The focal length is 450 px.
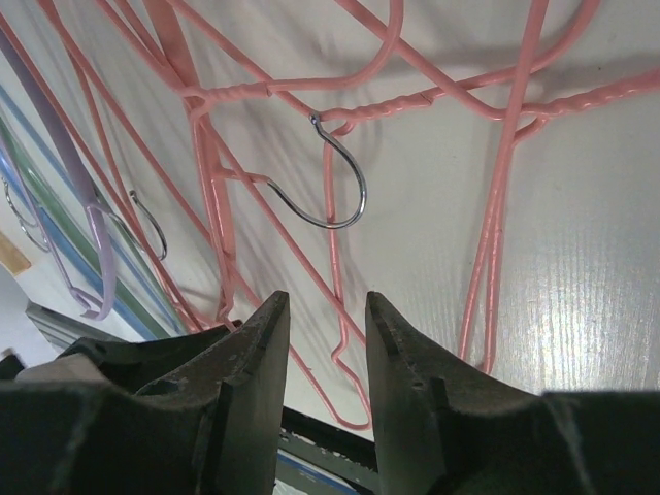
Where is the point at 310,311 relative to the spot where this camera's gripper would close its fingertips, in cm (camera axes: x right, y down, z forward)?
(-1.1, 2.5, 13.8)

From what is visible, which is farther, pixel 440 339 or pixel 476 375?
pixel 440 339

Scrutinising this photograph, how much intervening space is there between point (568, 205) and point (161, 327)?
1.296 feet

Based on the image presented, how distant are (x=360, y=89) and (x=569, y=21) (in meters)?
0.075

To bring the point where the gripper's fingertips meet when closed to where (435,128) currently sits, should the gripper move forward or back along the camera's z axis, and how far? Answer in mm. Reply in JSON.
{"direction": "forward", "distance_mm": 19}

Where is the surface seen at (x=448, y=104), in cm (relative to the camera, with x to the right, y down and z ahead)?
(4.3, -5.2, 16.0)

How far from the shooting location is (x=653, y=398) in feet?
0.108

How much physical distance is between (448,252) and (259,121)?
108mm

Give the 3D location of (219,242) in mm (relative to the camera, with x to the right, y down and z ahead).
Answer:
(-72, -3, 288)

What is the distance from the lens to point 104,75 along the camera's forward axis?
25.9cm

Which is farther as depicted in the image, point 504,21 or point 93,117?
point 93,117

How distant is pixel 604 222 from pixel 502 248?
0.129 feet

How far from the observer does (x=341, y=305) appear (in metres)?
0.257

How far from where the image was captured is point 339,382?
318mm

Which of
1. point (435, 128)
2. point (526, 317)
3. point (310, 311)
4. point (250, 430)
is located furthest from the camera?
point (310, 311)

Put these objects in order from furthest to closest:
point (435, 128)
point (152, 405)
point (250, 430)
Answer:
point (435, 128), point (250, 430), point (152, 405)

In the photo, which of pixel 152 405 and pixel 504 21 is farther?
pixel 504 21

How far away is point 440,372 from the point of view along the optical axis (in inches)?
3.18

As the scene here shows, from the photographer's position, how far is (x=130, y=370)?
247 mm

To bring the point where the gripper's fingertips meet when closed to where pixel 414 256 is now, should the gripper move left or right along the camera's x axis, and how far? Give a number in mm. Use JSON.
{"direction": "right", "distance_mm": 41}

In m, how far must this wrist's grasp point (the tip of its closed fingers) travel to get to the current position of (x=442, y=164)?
0.072

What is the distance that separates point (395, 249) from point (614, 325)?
0.096 m

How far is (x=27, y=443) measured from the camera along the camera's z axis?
3.1 centimetres

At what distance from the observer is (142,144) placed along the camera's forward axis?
279 millimetres

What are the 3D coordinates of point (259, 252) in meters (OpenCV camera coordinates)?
(-0.044, 0.003, 0.279)

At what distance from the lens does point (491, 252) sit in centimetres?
18.7
